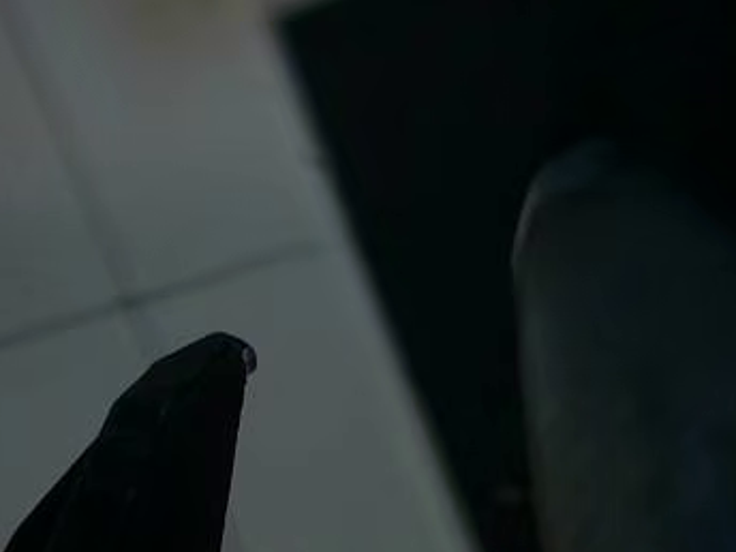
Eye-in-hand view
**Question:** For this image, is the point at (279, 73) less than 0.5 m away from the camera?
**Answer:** No

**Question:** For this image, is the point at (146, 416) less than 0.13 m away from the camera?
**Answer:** Yes

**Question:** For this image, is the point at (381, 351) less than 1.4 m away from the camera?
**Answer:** Yes

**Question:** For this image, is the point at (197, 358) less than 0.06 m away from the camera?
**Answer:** No

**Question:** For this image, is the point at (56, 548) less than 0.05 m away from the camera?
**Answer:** No

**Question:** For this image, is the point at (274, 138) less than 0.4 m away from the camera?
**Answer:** No

